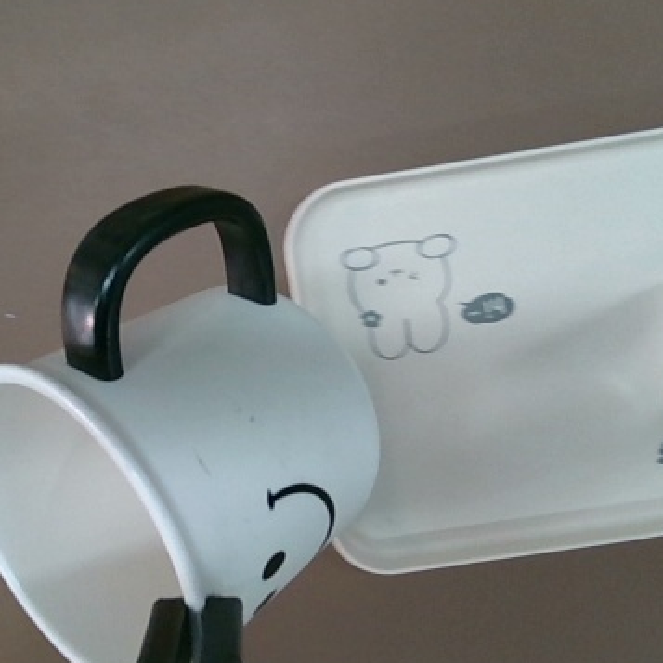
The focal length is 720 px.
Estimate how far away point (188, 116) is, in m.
0.37
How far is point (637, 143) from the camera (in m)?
0.37
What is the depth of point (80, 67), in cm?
37.0
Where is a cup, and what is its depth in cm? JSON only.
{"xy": [194, 472], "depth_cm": 14.3}
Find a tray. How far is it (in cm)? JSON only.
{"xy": [494, 290], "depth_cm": 38.3}
